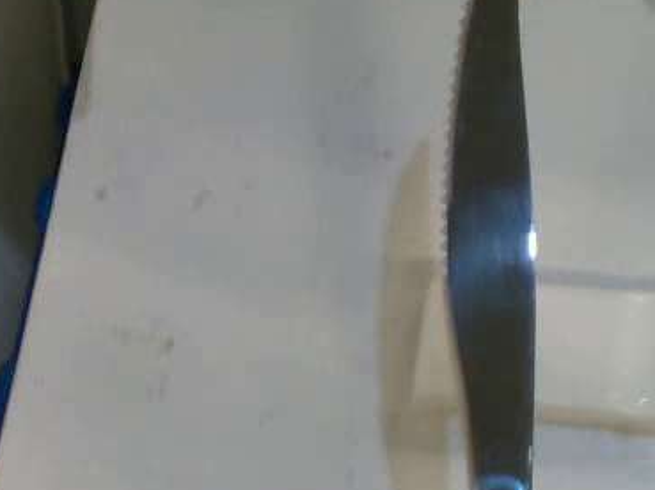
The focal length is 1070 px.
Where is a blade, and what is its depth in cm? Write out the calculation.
Pixel: (490, 238)
Endpoints: (448, 277), (533, 277)
Size in the image = 533 - 448 = 85 px
Actual size ~ 1.4 cm
Distance = focal length * actual size / size in the image = 1070 * 1.4 / 85 = 17.6 cm
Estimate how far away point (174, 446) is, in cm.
29.8
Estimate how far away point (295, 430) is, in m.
0.291
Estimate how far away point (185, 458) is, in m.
0.297
